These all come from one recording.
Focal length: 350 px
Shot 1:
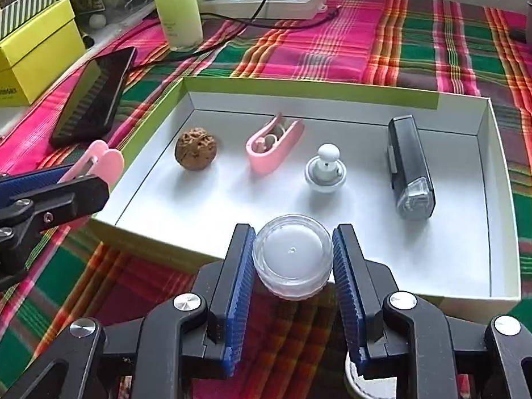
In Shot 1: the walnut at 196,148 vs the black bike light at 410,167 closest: the black bike light
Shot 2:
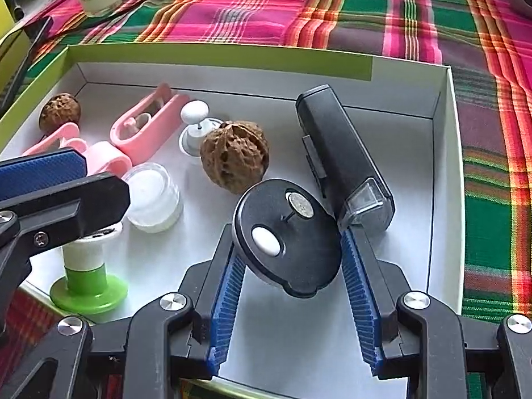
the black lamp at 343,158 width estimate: 18 millimeters
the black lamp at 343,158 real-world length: 68 millimeters
